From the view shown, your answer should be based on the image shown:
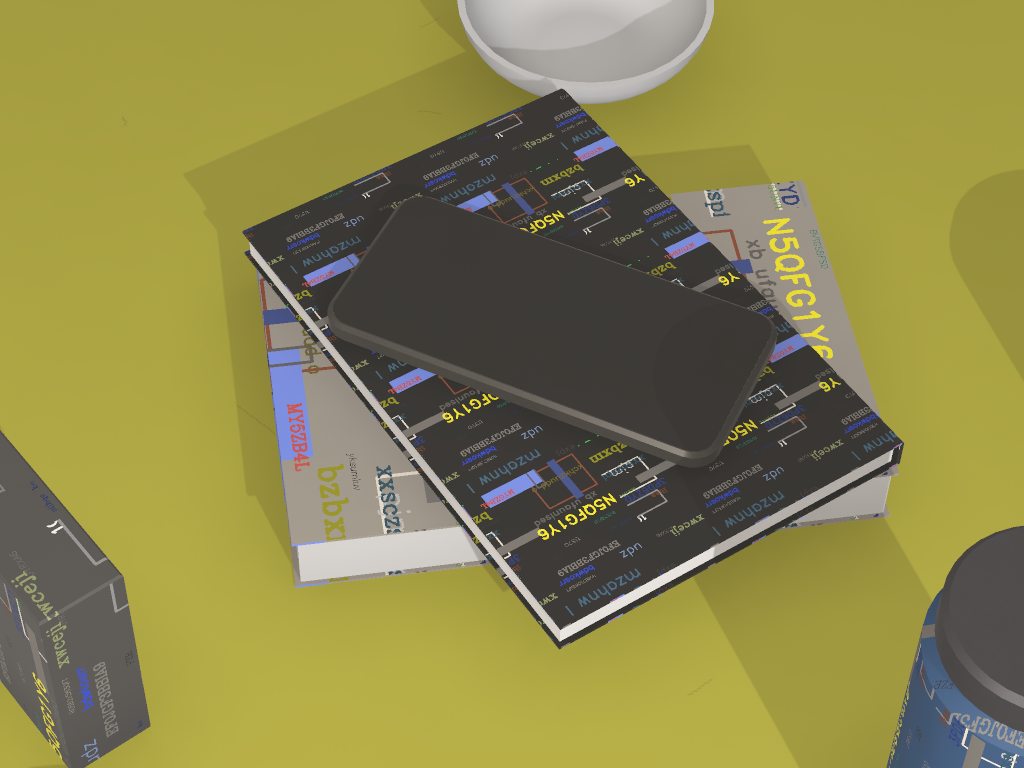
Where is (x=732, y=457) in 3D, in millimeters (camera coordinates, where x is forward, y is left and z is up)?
(835, -75, -25)

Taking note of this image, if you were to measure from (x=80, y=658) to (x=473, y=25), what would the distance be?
35.6cm

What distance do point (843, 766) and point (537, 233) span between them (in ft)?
0.750

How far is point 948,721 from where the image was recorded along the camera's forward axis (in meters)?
0.673

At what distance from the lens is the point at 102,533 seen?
0.857 meters

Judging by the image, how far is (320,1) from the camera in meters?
1.037

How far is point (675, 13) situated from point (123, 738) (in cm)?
39.8

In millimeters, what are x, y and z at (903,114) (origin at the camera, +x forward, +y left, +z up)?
(998, -159, 110)

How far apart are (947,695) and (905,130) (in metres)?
0.374

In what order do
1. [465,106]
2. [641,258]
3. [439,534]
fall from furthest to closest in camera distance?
[465,106] > [641,258] > [439,534]

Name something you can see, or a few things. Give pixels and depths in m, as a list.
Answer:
- phone (555, 330): 0.860 m

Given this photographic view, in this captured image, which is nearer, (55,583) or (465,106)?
(55,583)

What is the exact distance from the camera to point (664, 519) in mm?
818

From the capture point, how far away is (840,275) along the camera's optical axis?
0.941m

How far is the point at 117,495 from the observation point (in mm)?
868

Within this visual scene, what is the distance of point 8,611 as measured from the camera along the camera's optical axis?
753mm

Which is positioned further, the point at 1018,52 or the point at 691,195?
the point at 1018,52

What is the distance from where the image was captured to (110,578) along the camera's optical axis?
739mm
